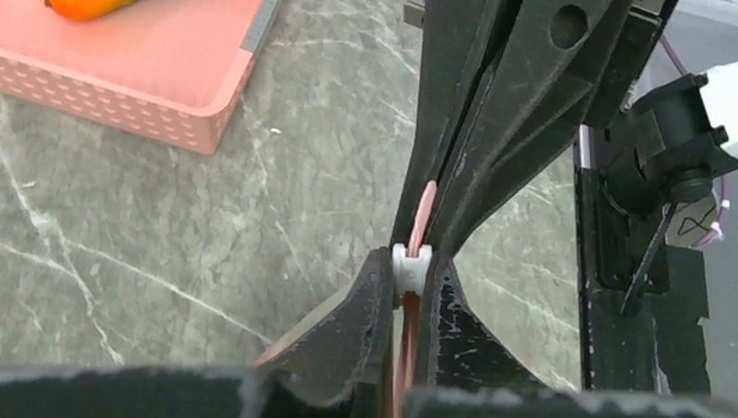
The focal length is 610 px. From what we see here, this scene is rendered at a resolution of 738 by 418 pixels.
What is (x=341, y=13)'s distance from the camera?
0.591 m

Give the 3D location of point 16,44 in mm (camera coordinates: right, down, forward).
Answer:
(-285, -135, 524)

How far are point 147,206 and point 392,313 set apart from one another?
0.426 metres

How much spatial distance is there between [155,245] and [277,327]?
4.41 inches

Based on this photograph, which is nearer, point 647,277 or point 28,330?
point 28,330

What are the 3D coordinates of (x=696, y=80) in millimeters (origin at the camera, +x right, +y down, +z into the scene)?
(245, -96, 421)

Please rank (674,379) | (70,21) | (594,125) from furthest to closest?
(70,21) > (674,379) > (594,125)

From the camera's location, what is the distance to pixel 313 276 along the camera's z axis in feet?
1.611

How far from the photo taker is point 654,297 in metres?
0.522

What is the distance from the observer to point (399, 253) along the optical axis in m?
0.139

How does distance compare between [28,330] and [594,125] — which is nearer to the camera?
[594,125]

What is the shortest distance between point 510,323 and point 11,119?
429 mm

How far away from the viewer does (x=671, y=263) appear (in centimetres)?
53.7

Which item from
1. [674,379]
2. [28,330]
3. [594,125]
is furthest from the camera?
[674,379]

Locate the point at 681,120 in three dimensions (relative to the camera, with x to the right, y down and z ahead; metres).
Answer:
(0.236, -0.067, 0.430)

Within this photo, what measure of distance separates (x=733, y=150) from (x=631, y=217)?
136mm

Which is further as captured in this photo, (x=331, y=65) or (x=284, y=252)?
(x=331, y=65)

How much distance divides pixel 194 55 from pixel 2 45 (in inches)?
5.76

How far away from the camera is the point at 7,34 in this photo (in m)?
0.526

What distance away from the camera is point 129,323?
45.9 cm

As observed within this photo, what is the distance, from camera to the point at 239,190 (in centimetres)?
50.8

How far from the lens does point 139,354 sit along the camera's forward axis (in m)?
0.452

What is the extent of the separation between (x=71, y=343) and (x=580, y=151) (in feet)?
1.500
